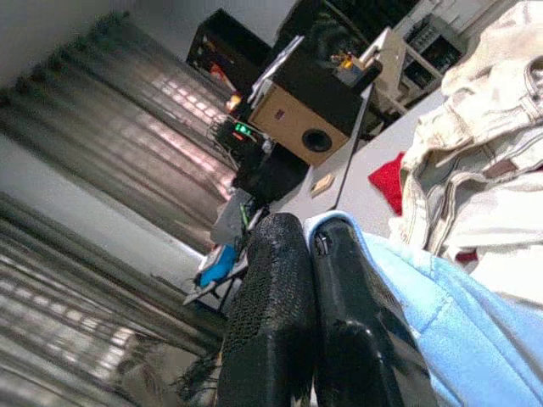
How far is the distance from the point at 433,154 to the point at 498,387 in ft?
1.499

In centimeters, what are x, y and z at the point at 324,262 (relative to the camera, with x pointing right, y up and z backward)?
(1.0, -1.2, -7.1)

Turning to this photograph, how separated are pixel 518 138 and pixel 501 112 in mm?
48

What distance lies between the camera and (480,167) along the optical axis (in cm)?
47.6

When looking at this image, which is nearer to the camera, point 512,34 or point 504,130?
point 504,130

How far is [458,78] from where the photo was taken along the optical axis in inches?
27.22

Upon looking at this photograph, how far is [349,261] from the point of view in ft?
0.224

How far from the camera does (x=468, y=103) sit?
21.43 inches

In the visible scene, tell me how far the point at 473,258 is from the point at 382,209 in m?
0.283

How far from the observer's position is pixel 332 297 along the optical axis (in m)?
0.062

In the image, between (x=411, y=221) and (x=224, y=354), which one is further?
(x=411, y=221)

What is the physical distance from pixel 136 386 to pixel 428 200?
3.959ft

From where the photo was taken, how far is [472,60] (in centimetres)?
68.0

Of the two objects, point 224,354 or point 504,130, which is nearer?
point 224,354

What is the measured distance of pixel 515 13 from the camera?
66.1 centimetres

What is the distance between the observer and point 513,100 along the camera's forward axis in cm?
46.8

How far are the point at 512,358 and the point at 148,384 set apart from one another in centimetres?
135.7

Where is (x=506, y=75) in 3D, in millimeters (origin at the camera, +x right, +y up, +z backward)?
(338, 190, -499)

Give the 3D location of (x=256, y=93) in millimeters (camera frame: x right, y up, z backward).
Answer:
(-65, 401, -1230)

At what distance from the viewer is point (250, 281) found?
0.231ft

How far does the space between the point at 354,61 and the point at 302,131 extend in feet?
1.420

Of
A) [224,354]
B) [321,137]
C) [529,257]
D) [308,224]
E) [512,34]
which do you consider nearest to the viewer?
[224,354]

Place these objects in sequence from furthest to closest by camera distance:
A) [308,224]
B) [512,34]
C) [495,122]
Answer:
1. [512,34]
2. [495,122]
3. [308,224]
